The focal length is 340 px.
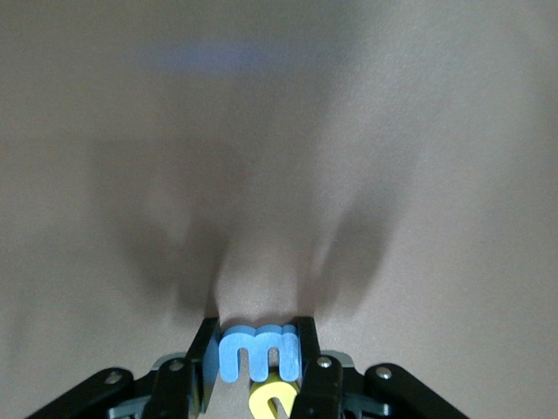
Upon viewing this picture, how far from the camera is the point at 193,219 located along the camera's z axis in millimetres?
150

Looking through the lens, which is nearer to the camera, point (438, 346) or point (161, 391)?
point (161, 391)

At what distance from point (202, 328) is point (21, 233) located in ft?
0.30

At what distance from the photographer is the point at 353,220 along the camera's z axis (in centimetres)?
15.2

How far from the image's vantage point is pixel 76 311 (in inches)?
6.06

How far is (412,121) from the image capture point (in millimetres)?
147

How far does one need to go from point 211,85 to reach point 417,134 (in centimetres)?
9.2

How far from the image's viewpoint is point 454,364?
0.16 metres

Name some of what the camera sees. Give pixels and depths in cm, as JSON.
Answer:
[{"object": "yellow letter", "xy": [268, 401], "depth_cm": 15.8}]

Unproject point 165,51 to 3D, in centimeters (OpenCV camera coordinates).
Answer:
(-4.9, -6.7, 14.1)

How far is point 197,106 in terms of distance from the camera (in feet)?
0.47

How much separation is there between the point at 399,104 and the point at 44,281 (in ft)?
0.58

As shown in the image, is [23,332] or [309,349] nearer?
[309,349]

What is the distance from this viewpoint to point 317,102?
145 mm

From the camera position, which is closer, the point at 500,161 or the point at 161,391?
the point at 161,391

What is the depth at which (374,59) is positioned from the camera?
0.471ft

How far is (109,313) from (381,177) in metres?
0.14

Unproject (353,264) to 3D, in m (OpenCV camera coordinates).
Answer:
(0.033, 0.024, 0.155)
